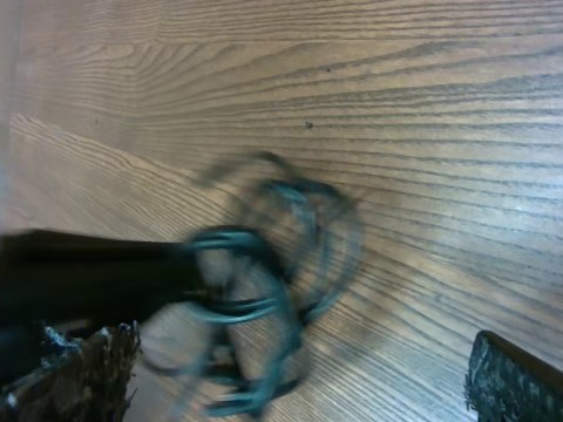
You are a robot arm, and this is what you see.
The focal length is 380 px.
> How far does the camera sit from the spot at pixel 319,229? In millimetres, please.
265
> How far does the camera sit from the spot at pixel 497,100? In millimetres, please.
190
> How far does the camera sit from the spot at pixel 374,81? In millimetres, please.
238
